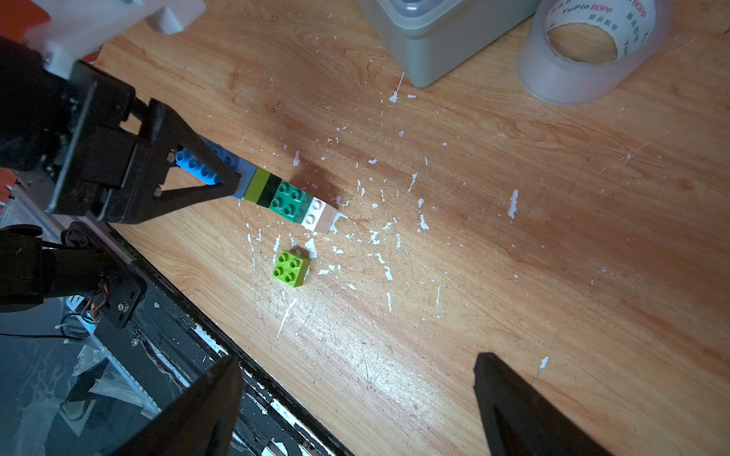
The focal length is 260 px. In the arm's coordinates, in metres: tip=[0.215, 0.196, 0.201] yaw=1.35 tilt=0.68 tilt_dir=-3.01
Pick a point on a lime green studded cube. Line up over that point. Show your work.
Lime green studded cube: at (290, 271)
Going straight down, the gripper lands at: (406, 302)
Gap right in the image ≈ -0.130 m
Gap up in the image ≈ 0.030 m
Image right, in the arm's axes = (cos(yaw), sin(yaw)) = (cos(1.35), sin(1.35)) = (0.219, 0.976)
Image up, in the arm's axes = (-sin(yaw), cos(yaw)) = (-0.976, 0.219)
Move = gap right · image right + gap up · image up = -0.130 · (0.219, 0.976) + 0.030 · (-0.976, 0.219) = (-0.058, -0.120) m
New position = tip + move = (0.215, 0.196) + (-0.058, -0.120) = (0.157, 0.076) m
Length of the move = √((-0.058)² + (-0.120)²) = 0.133 m
Lined up before the move (within 0.02 m)? 0.133 ≥ 0.02, so no
